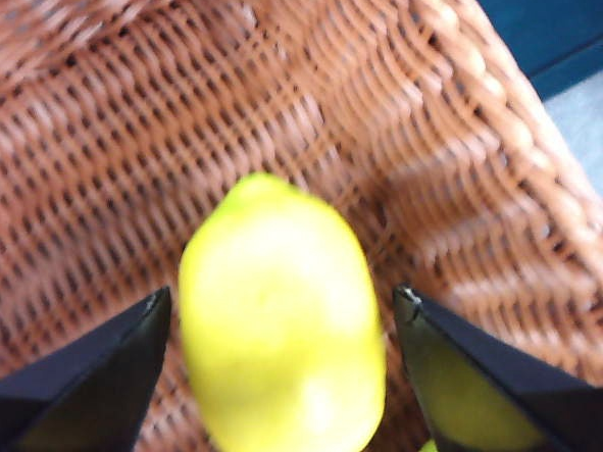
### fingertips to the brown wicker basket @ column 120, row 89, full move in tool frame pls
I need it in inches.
left 2.4, up 2.1, forward 2.4

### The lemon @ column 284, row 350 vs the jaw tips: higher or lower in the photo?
Lower.

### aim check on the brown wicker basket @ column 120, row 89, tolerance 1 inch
No.

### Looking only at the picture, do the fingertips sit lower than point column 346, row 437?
No.

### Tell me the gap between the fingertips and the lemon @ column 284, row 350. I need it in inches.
1.2

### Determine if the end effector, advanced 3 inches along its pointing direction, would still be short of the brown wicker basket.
No.

